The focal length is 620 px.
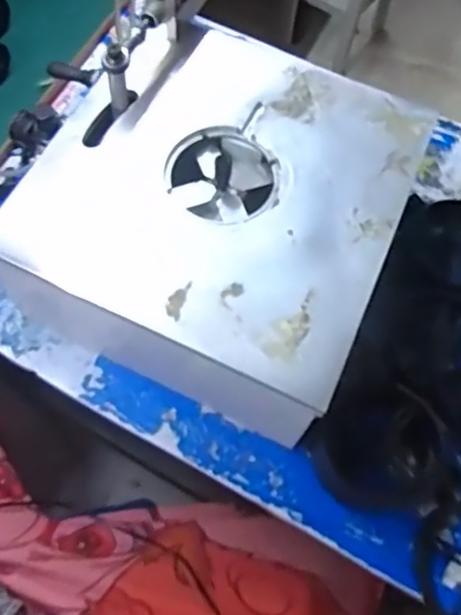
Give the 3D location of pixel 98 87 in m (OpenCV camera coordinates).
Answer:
(-0.121, -0.202, 0.541)

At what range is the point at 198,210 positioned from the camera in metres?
0.536

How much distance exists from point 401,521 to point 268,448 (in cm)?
12.9

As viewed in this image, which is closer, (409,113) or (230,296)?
(230,296)

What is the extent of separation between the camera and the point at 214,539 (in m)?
0.707

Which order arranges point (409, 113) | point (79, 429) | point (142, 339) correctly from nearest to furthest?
point (409, 113) → point (142, 339) → point (79, 429)

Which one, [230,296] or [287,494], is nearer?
[230,296]

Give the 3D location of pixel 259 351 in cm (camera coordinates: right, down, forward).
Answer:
(2.1, 3.0, 46.4)

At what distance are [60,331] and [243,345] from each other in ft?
0.792

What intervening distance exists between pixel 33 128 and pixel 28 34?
0.296m

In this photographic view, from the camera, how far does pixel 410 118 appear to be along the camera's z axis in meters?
0.550

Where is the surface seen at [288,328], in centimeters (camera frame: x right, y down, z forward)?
(4.3, 1.3, 47.1)

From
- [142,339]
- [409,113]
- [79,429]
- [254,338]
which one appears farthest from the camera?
[79,429]

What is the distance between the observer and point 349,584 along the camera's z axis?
721 mm

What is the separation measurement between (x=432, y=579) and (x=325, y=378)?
23.1cm

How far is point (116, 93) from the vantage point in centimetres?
53.8

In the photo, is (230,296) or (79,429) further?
(79,429)

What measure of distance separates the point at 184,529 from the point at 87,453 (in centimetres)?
54.9

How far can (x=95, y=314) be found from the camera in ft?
2.068

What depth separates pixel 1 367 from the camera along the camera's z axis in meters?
1.116

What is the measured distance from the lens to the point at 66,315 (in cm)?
63.1

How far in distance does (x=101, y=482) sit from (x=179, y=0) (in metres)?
0.928

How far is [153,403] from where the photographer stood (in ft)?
1.999
